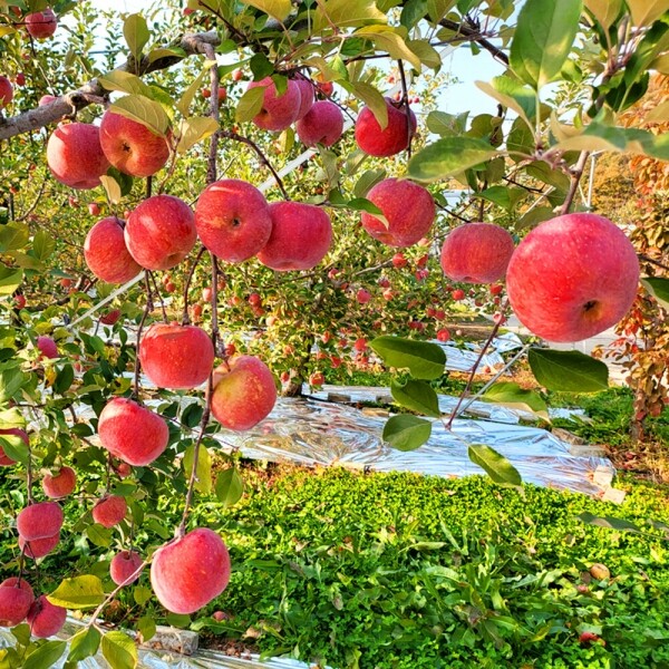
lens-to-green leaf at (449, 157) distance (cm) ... 70.1
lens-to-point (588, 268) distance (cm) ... 77.1
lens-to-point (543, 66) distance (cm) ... 76.2
